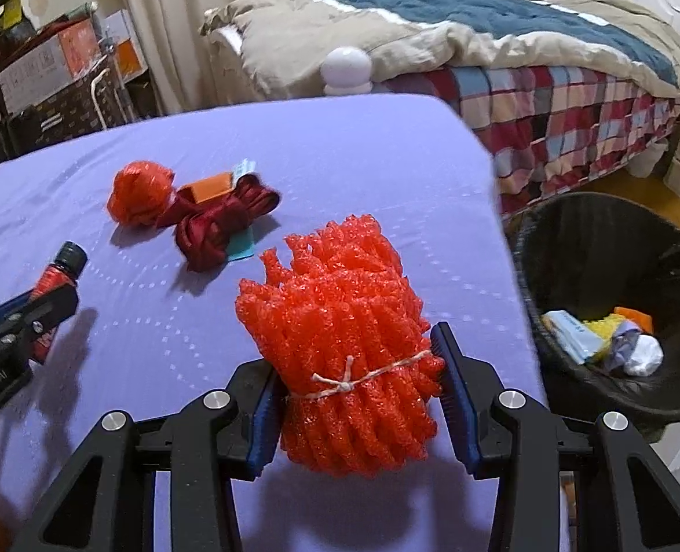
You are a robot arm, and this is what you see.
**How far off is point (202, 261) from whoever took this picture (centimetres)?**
19.0cm.

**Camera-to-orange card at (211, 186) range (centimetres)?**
22.1cm.

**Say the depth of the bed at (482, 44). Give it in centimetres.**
45.0cm.

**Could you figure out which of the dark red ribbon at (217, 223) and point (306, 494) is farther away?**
The dark red ribbon at (217, 223).

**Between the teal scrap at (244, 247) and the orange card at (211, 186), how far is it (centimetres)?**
5.1cm.

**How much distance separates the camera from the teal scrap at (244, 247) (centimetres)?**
21.1cm.

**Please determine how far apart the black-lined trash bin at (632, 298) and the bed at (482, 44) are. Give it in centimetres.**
44.7cm.

